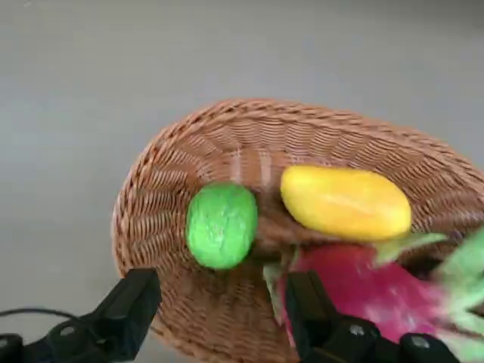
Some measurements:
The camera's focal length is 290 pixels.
**Question:** Project the centers of the yellow mango and the green apple onto the image's horizontal axis. Which end of the resulting interval, left or right, comes from the green apple?
**Answer:** left

**Question:** If the arms must not cross, with one working from the image's left and the other from its right, which object goes to the left arm, the green apple or the pink dragon fruit at (377, 292)?
**Answer:** the green apple

**Question:** Taking min over x of the image's centre point and the yellow mango, which would be picked, the object or the centre?
**Answer:** the centre

**Question:** Suppose the gripper picks items starting from the bottom of the frame and working up. Which of the pink dragon fruit at (377, 292) or the green apple does it pick second?
**Answer:** the green apple

